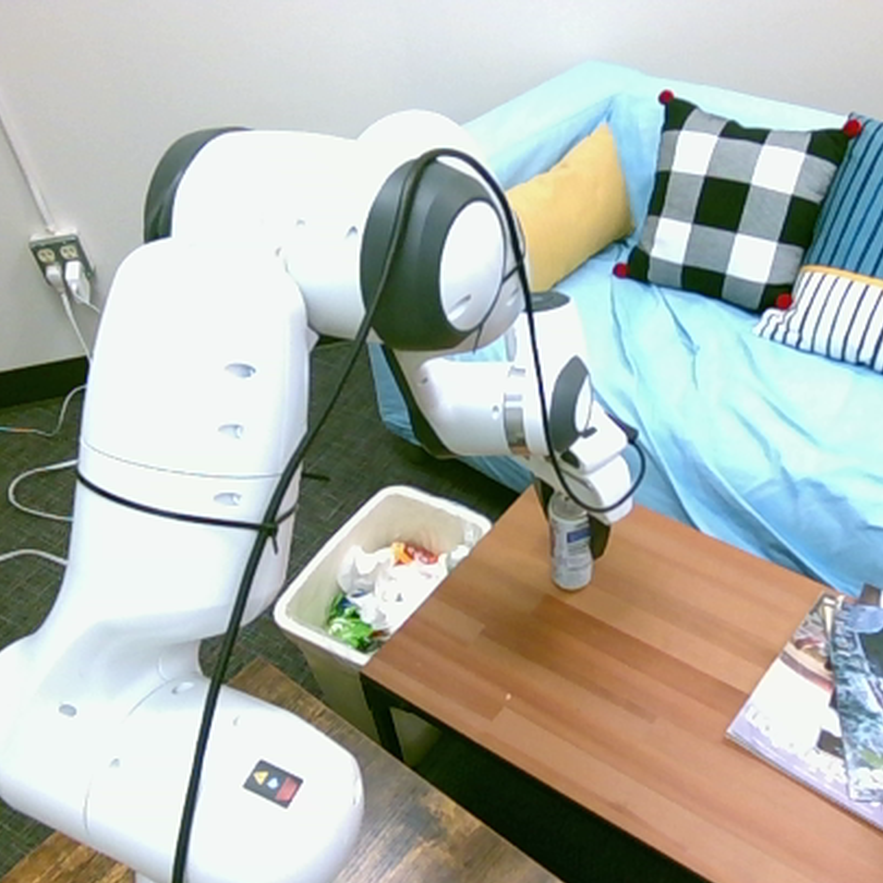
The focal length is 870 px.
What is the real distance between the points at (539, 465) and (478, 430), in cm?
21.4
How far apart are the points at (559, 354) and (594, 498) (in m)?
0.192
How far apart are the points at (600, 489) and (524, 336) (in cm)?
19.3
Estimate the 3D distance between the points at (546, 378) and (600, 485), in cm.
16.3
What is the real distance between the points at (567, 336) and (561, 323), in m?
0.015
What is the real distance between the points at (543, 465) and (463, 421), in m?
0.213
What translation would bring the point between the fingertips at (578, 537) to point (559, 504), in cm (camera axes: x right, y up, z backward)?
-2.5, 4.3, -1.0
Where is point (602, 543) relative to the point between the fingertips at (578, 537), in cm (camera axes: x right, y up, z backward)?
2.7, -0.7, 4.6
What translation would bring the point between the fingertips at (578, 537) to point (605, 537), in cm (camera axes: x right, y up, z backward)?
2.9, 0.1, 5.3
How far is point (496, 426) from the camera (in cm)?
85.1
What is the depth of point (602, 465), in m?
0.957
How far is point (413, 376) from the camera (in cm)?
77.4
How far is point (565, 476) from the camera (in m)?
1.017
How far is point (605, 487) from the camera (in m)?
0.957
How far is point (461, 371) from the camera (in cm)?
86.8
